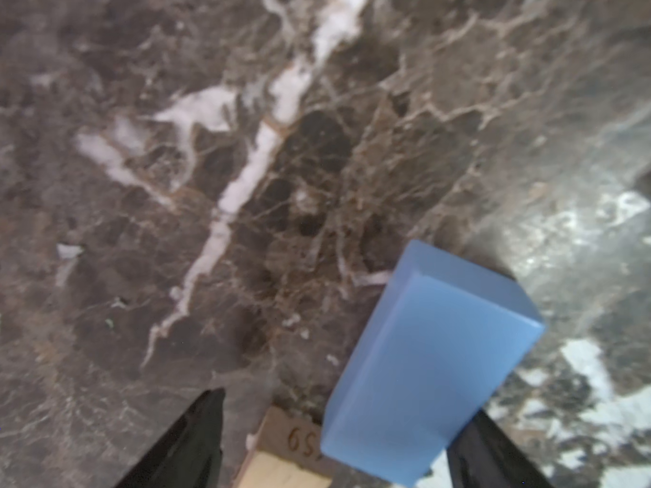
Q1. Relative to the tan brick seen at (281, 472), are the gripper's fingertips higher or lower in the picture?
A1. Higher

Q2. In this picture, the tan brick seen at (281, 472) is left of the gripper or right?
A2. Left

